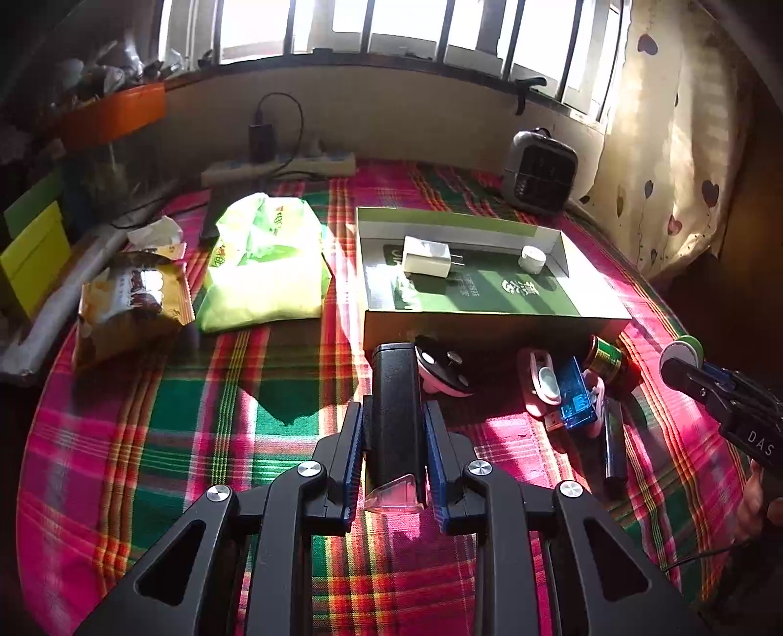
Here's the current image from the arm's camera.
Input: If a laser pointer held at the small white cap @ x=532, y=258 put its dot on the black bar, in which direction across the image was it shining, right or left?
Output: Left.
Input: Using a depth slice that isolates whichever of the white plug and the black bar is nearer, would the slice contain the black bar?
Output: Yes.
Input: When painting this scene from back to front, would the small white cap @ x=532, y=258 be painted after the black disc?
Output: No.
Input: If a crop box centered on the black bar were slid until it was centered on the small white cap @ x=532, y=258, would it slide left or right?
Output: Right.
